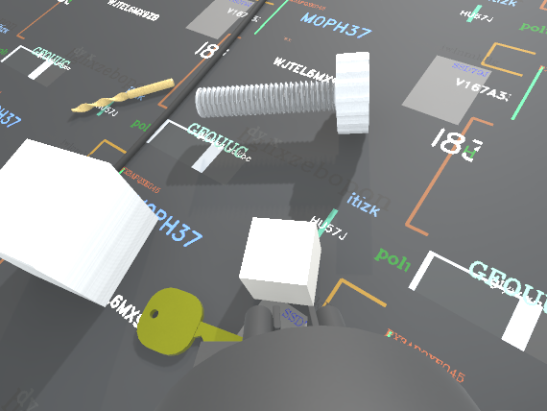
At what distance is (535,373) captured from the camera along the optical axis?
144 mm

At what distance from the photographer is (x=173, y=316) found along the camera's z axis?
17.6 centimetres

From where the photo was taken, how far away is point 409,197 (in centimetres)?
18.8

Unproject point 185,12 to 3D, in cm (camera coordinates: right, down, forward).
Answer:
(-6.4, -14.0, 29.6)

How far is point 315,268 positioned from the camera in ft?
0.55

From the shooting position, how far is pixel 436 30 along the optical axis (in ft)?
0.79

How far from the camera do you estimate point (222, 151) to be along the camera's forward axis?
223 millimetres

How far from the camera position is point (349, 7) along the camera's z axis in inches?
10.46

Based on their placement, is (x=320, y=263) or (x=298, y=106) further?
(x=298, y=106)

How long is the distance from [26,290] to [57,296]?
18 millimetres

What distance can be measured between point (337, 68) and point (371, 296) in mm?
103

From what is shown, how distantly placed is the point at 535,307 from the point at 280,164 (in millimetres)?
127

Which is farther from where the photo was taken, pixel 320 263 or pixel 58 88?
pixel 58 88

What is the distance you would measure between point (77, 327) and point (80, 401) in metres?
0.03

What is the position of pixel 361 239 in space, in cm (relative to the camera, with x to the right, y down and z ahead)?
(3.9, 1.5, 18.2)

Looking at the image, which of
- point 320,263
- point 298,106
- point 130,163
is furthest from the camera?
point 130,163

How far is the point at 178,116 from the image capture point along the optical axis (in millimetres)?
243
